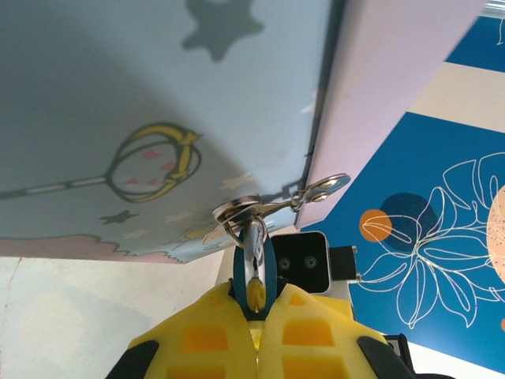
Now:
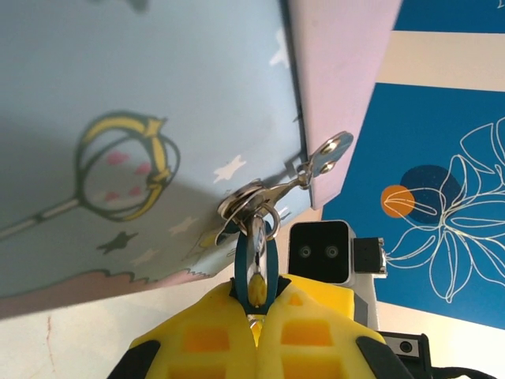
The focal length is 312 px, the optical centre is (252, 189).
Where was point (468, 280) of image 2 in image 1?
[431, 309]
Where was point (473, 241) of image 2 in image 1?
[441, 272]
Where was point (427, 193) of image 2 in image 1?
[404, 221]
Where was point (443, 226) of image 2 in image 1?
[416, 255]
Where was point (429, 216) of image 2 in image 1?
[404, 244]
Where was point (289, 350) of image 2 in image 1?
on the gripper
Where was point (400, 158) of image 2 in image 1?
[383, 183]
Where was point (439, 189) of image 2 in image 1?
[416, 219]
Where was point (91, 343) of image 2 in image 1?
out of view
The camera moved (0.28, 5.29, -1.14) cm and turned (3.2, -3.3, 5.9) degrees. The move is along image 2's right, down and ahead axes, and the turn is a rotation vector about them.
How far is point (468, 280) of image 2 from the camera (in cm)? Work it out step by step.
In image 1: (431, 309)
Lens distortion: small
Without the rotation = (431, 309) rotated by (-3.2, 3.3, -5.9) degrees = (473, 313)
Shift in y = 313 − 280 = 33 px
Pixels from centre = 313 − 189 = 124 px
Depth = (focal length × move down − pixels from centre × move ahead) / shift = (312 × 5.29 − 124 × (-1.14)) / 33 = (1650.48 − (-141.36)) / 33 = 1791.84 / 33 = 54.3 cm
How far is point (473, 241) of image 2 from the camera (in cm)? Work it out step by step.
In image 1: (441, 272)
Lens distortion: small
Without the rotation = (441, 272) rotated by (-3.2, 3.3, -5.9) degrees = (479, 273)
Shift in y = 273 − 241 = 32 px
Pixels from centre = 273 − 189 = 84 px
Depth = (focal length × move down − pixels from centre × move ahead) / shift = (312 × 5.29 − 84 × (-1.14)) / 32 = (1650.48 − (-95.76)) / 32 = 1746.24 / 32 = 54.6 cm
